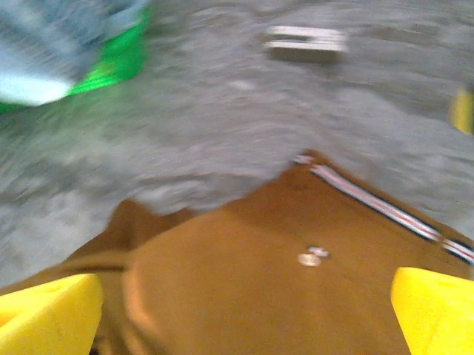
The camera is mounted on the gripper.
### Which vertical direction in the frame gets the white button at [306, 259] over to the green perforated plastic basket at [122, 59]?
Up

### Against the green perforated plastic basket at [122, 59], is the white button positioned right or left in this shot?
Right

